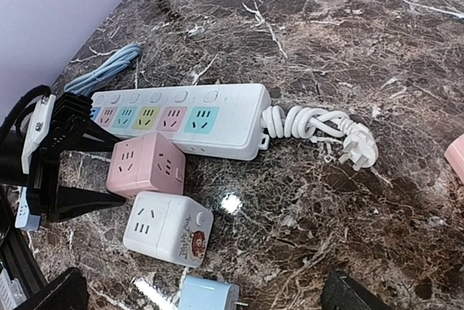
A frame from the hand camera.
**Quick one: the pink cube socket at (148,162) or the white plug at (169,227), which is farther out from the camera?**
The pink cube socket is further away.

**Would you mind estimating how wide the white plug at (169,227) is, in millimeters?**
Around 75 mm across.

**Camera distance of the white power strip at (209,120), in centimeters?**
Somewhere near 29.2 cm.

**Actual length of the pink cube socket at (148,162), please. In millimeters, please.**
82 mm, roughly.

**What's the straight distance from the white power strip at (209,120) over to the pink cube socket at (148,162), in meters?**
Roughly 0.078 m.

